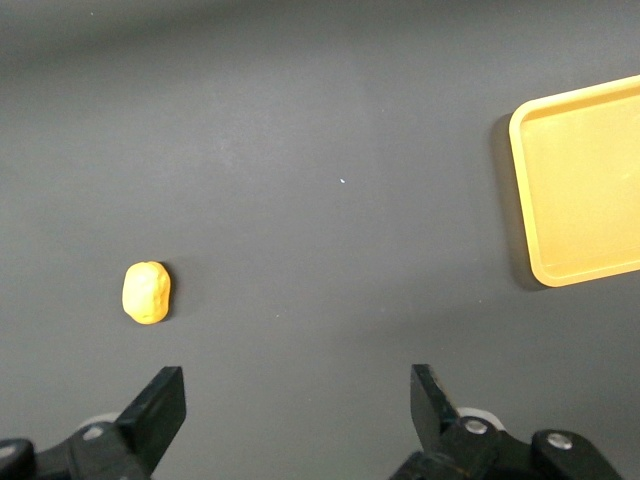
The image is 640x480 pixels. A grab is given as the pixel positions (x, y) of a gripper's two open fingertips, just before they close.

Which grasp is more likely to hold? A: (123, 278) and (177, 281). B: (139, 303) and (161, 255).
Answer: A

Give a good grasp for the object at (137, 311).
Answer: [[121, 296], [180, 300]]

